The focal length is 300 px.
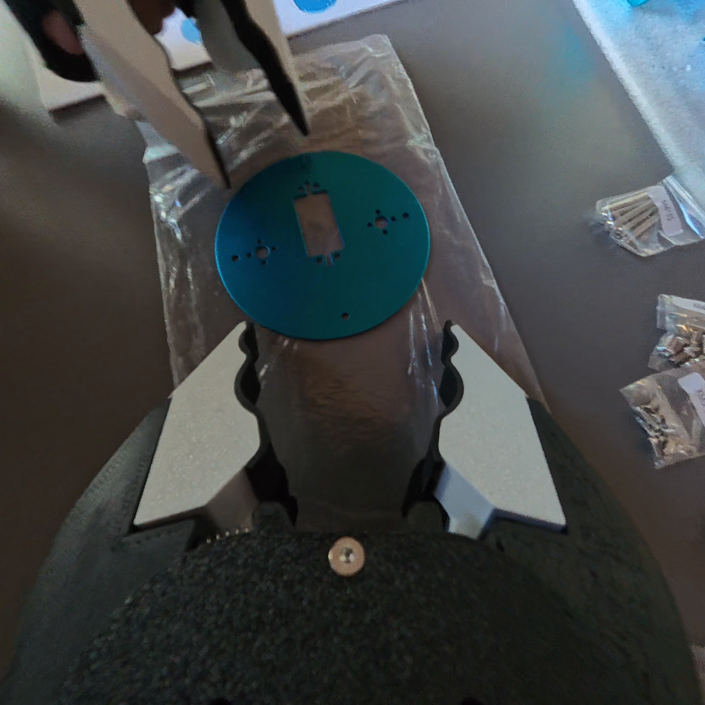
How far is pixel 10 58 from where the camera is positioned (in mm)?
206

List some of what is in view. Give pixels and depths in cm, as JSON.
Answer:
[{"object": "bag", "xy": [438, 191], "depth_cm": 17.6}, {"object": "disc", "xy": [305, 297], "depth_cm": 15.9}, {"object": "pale foam sheet", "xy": [648, 57], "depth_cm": 19.5}]

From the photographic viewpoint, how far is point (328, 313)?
0.156 metres

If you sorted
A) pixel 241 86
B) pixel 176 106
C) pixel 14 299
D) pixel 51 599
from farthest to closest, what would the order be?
pixel 241 86 > pixel 14 299 > pixel 176 106 > pixel 51 599

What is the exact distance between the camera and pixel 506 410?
8.4 centimetres

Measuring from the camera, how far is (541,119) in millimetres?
188

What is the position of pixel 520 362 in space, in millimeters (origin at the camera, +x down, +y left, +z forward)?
(5, -85, 149)

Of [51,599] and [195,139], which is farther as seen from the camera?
[195,139]

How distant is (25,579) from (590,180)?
0.350 metres

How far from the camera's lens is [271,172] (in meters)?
0.179

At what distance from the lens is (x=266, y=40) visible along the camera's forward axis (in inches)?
5.72

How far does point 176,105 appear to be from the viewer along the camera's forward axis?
126mm

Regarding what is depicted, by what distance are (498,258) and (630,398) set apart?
0.093 meters

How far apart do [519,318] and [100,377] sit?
0.218 metres

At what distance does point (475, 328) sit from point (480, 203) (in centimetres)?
7.8

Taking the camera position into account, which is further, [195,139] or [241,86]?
[241,86]

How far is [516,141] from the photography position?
0.603 feet

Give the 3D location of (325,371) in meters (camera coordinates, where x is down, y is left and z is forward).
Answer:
(0.009, 0.013, 0.150)
